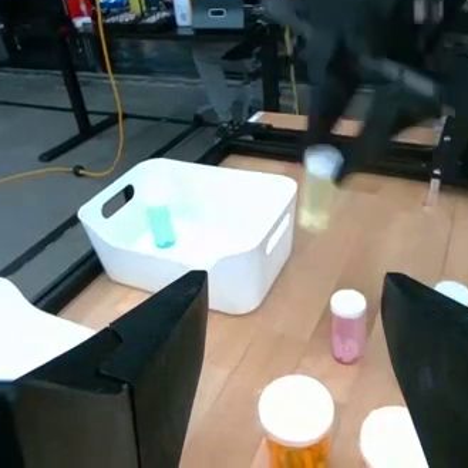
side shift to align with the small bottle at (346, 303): 6 centimetres right
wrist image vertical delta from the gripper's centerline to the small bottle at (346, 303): 13 centimetres down
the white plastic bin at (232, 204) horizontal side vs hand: Left
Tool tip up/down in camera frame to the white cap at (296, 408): Down
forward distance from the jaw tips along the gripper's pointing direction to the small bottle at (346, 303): 22 centimetres
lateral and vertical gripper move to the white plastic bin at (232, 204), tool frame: 4 centimetres left and 11 centimetres down
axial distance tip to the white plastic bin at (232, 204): 40 centimetres
